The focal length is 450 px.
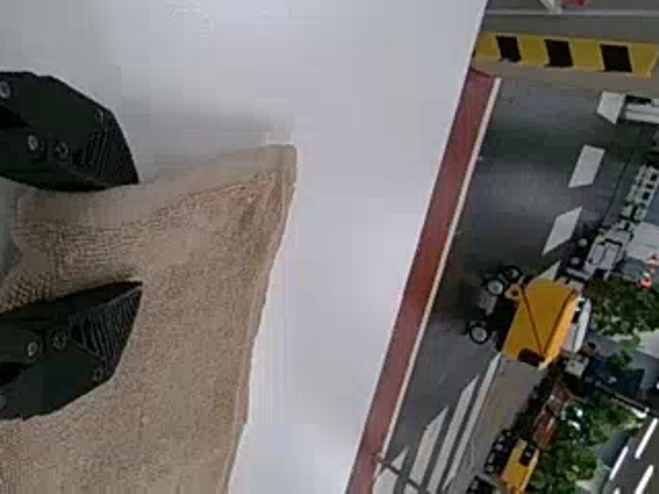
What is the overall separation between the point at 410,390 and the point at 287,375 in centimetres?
363.5

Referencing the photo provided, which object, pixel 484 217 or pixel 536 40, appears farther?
pixel 484 217

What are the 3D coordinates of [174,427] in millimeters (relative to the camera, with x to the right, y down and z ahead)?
(-99, 114, 275)

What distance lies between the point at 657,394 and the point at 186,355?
6.787m

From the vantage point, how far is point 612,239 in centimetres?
855.5

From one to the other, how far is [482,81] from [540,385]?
10.875 m

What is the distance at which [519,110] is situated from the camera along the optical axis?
3.439 m

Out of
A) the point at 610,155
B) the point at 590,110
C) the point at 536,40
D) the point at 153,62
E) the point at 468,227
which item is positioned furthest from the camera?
the point at 610,155

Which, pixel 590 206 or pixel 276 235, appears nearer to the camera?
pixel 276 235

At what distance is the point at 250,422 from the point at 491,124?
3.098m

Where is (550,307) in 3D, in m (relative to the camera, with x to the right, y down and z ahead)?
(1.880, 0.519, 3.952)

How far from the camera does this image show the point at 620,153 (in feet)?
28.649

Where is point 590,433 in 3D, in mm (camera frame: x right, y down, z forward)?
(6277, 4519, 11249)

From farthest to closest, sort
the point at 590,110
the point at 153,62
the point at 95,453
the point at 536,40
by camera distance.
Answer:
the point at 590,110, the point at 536,40, the point at 95,453, the point at 153,62

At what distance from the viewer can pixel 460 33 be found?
0.396m

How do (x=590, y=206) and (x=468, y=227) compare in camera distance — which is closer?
(x=468, y=227)

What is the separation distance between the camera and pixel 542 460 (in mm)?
9377

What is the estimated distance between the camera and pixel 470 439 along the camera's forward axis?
6.571m

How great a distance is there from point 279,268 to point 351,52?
5.91 inches

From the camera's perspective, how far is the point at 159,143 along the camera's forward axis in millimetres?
203

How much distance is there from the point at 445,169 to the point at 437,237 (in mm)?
494

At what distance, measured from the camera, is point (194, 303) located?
0.847 ft

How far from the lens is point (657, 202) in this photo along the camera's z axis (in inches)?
472.20
